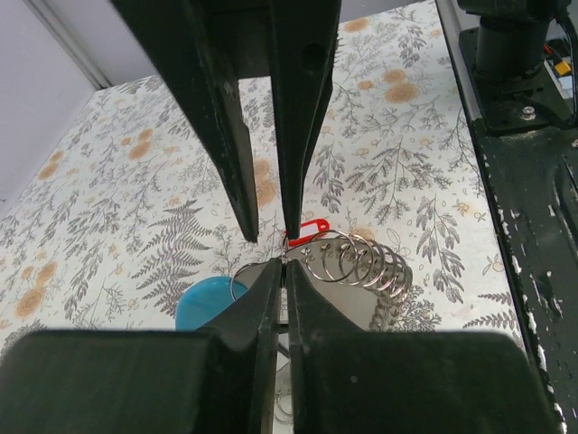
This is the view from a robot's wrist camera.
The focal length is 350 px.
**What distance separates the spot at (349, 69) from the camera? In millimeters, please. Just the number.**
506

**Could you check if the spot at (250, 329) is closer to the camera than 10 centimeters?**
yes

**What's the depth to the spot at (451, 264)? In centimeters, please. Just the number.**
28.9

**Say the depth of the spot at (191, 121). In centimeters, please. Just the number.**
12.0

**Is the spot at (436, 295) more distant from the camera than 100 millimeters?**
yes

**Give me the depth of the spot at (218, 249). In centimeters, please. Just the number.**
38.2

